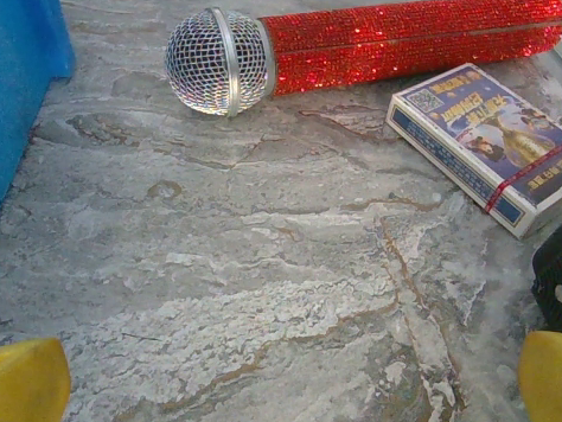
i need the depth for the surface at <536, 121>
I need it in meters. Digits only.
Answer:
0.222
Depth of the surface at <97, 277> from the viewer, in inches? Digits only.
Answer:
7.1
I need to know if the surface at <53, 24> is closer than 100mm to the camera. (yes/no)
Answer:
No.
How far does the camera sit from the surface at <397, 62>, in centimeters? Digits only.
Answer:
23.9
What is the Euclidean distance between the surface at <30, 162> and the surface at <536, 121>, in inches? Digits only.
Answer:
9.5
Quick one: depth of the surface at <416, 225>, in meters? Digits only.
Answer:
0.203
